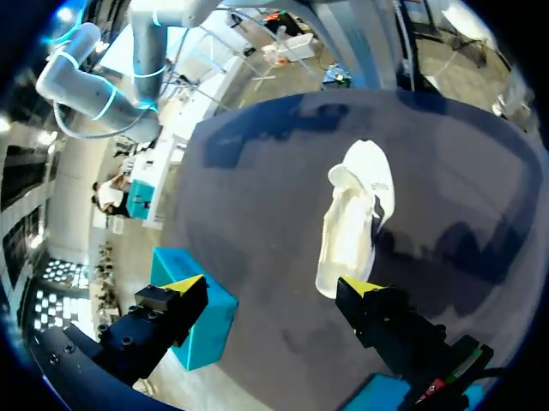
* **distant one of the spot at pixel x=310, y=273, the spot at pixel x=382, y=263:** the spot at pixel x=310, y=273
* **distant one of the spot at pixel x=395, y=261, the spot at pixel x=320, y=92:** the spot at pixel x=320, y=92
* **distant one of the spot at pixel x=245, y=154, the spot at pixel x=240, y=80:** the spot at pixel x=240, y=80
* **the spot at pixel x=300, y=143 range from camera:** 44.3 cm
